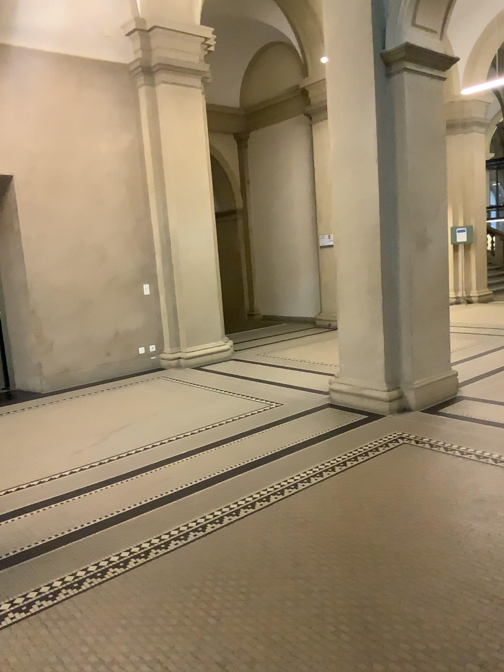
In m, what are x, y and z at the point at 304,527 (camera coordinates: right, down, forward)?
(0.30, 1.12, 3.14)

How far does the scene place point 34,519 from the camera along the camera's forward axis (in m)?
3.46

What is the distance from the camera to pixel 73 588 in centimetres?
271

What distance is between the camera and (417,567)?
105 inches

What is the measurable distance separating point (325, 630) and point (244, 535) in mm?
893

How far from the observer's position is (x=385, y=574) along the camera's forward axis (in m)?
2.62

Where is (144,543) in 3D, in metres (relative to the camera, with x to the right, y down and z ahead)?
(-0.59, 1.19, 3.10)

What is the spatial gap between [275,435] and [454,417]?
152 centimetres

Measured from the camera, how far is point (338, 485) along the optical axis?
366 centimetres

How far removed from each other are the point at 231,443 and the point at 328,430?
834 mm

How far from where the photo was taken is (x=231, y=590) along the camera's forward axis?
2.59 m

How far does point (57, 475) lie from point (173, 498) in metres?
1.08

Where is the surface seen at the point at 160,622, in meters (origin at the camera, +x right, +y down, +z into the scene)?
(-0.39, 1.26, 2.40)

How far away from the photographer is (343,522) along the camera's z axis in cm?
316

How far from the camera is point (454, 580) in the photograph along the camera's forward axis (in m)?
2.55

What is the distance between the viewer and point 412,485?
3559 mm
